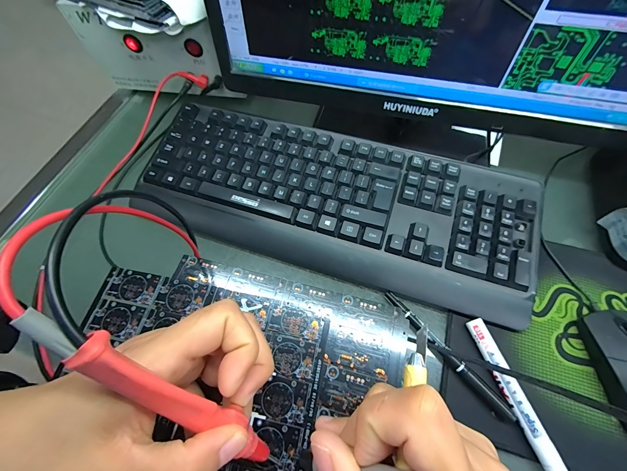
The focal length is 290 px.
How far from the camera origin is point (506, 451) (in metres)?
0.24

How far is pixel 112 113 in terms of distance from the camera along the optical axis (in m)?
0.43

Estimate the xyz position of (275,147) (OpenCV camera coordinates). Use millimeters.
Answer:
(-45, -103, 345)

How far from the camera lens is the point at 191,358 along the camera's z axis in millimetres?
135

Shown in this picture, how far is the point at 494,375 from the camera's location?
25.9cm

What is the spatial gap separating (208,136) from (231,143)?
1.35 inches

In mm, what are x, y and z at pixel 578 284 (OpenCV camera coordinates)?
(270, 50, 299)

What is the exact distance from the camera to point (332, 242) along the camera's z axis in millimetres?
307

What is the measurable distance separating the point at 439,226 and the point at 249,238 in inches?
8.09

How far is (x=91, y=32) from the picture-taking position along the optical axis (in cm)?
36.5

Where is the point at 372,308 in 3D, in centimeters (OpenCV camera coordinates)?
(4.2, 5.1, 20.8)

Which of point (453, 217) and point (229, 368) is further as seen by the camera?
point (453, 217)

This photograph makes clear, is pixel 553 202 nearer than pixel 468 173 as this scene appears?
No

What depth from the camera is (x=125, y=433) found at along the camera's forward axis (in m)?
0.12

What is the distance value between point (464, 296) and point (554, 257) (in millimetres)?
123

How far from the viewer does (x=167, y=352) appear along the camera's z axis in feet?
0.42

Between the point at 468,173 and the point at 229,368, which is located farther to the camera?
the point at 468,173

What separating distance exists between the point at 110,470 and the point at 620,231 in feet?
1.43

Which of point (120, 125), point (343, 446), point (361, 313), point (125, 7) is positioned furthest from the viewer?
point (120, 125)

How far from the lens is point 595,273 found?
0.30 meters

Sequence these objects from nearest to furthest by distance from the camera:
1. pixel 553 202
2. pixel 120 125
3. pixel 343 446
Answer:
pixel 343 446 < pixel 553 202 < pixel 120 125

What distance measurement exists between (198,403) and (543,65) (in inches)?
14.23
